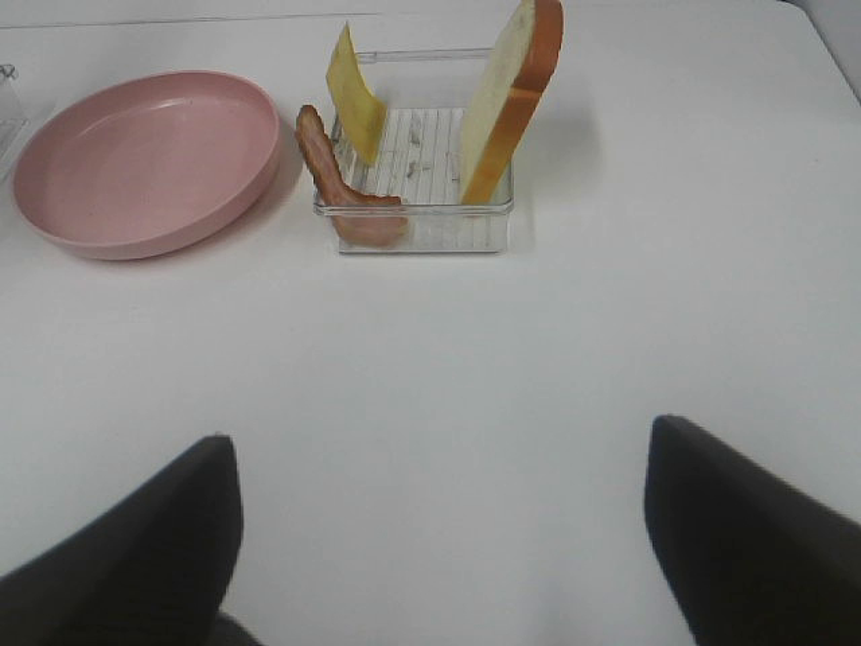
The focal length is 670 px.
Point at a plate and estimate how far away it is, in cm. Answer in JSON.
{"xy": [141, 168], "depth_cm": 54.9}
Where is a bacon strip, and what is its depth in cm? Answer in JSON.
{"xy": [369, 232], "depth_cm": 46.1}
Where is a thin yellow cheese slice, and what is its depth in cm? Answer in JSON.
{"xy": [359, 108], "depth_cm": 53.8}
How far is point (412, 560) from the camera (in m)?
0.34
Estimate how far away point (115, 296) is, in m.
0.47
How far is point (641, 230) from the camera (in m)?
0.48
